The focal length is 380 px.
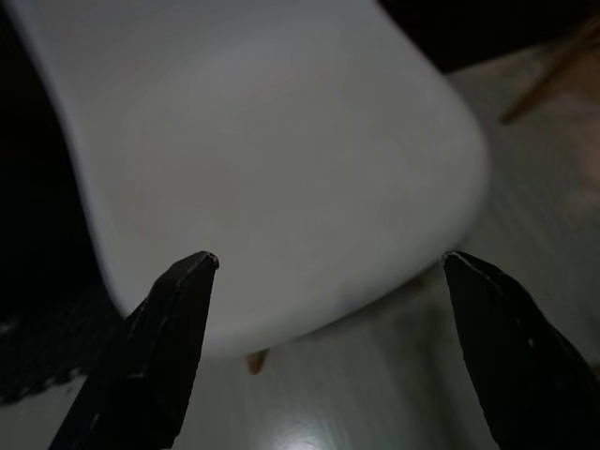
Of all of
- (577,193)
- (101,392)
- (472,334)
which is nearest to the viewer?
(101,392)

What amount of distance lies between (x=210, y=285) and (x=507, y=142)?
98.9 cm

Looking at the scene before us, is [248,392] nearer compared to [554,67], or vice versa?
[248,392]

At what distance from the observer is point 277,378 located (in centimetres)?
71.5

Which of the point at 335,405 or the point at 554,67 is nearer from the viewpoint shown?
the point at 335,405

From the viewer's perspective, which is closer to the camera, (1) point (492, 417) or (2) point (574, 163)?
(1) point (492, 417)

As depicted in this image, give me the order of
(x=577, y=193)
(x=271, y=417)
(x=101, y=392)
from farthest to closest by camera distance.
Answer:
(x=577, y=193) → (x=271, y=417) → (x=101, y=392)

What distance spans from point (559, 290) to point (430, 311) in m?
0.267

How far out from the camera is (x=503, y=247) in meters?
0.814

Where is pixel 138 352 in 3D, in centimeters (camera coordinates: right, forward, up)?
(-3.0, 6.9, -2.3)

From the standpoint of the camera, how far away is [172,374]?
0.077 meters

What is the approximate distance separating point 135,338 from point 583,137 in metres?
1.113

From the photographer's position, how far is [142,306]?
80mm

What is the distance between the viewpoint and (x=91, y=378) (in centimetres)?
6.6

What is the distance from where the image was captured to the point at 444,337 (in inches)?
29.98

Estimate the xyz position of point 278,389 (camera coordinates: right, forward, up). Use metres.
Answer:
(-0.043, 0.707, -0.305)

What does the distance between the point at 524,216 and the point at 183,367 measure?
913 millimetres

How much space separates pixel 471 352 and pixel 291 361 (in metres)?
0.681

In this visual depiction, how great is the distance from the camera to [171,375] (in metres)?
0.076

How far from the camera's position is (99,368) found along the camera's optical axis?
0.067 meters

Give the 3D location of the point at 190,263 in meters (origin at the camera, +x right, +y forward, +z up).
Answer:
(-0.028, 0.096, -0.010)

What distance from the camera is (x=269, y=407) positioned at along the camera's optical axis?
0.693 m

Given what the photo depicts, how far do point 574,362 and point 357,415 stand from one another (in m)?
0.695
